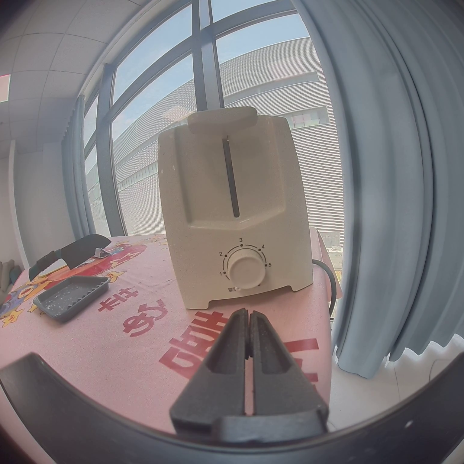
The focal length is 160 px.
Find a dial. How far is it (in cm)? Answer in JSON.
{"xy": [245, 266], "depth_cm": 11.6}
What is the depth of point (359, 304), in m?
0.500
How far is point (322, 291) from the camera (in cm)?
14.4
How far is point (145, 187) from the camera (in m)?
1.035
